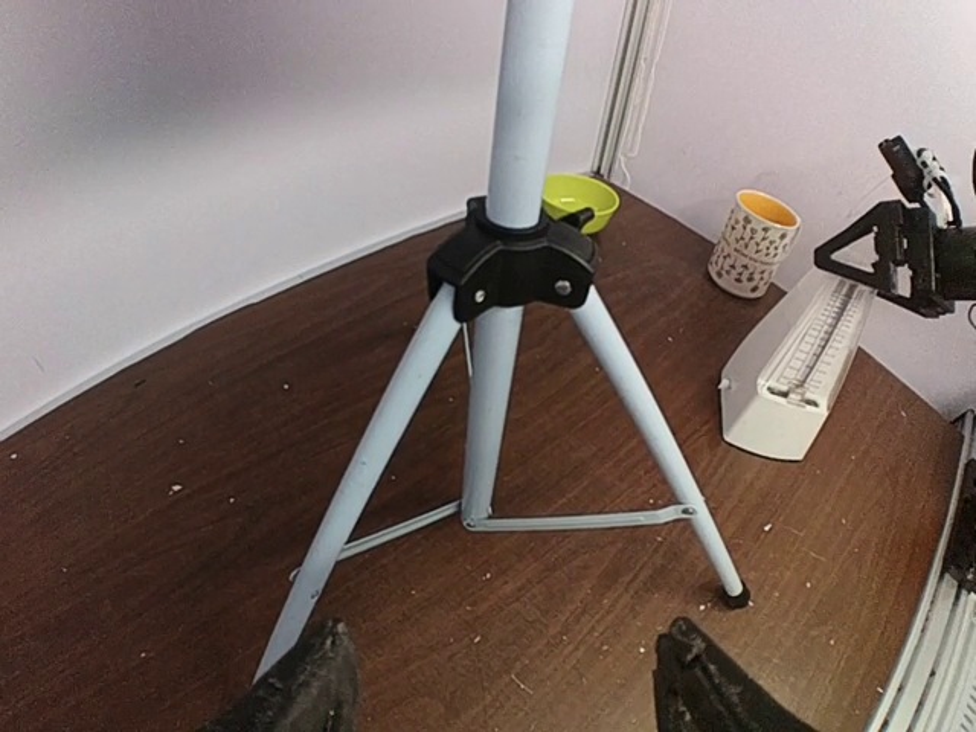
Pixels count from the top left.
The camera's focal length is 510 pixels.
1. Along the approach vector, what's the offset from the TCP to the white metronome? Tell me briefly.
12.4 inches in the pointing direction.
2. If the gripper were to line up with the white metronome, would it shift left or right? Tell me briefly.
Should be right.
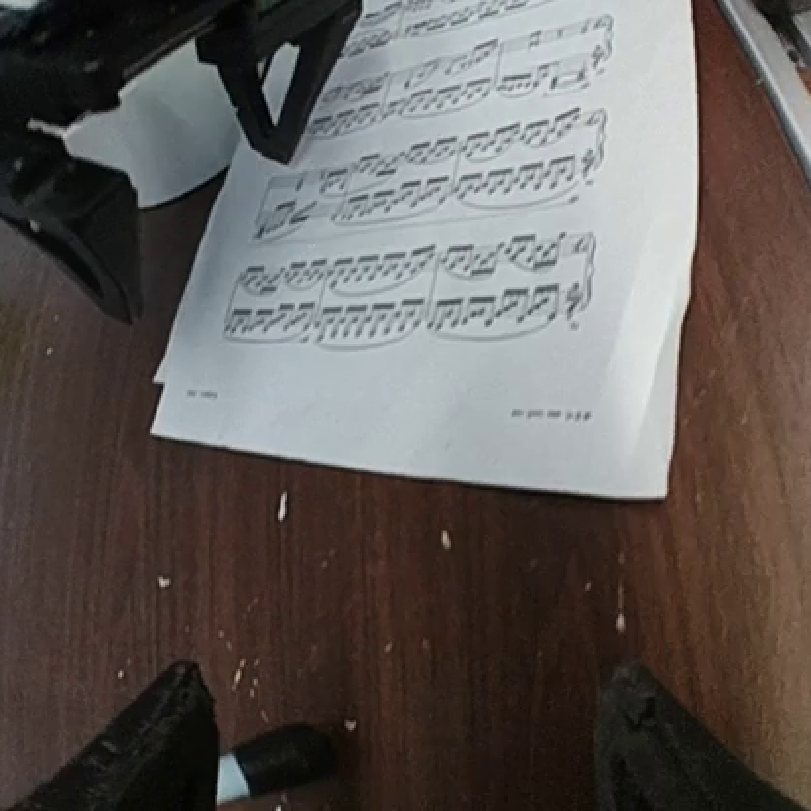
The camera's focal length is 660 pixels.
3. Along the approach vector, what's the offset from the TCP to the page? Tell me briefly.
5.3 inches in the pointing direction.
4. If the gripper were to line up with the page, would it shift left or right? Tell me briefly.
Should be right.
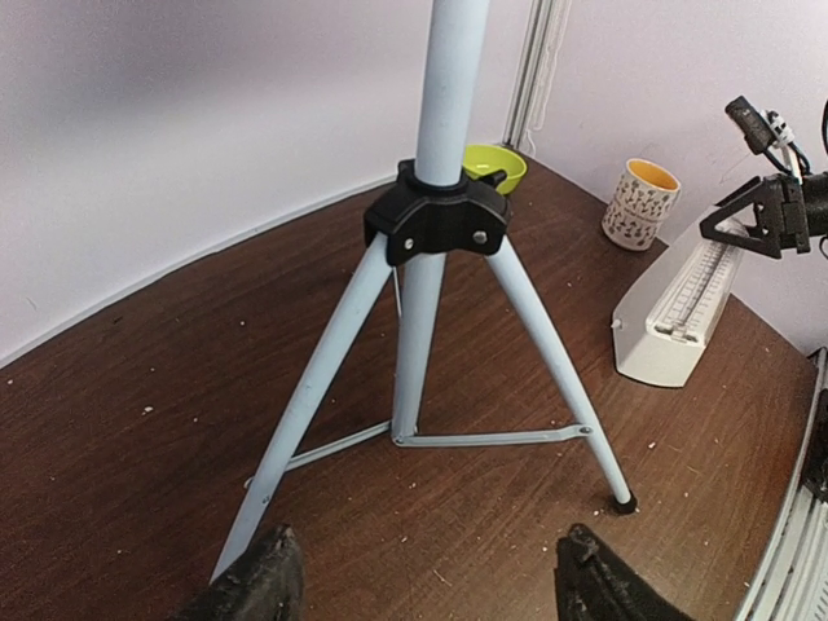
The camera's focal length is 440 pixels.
5. Along the approach vector, what's the offset from the TCP to the white metronome? Tell me briefly.
12.4 inches in the pointing direction.
6. If the gripper were to line up with the white metronome, would it shift left or right? Tell me briefly.
Should be right.
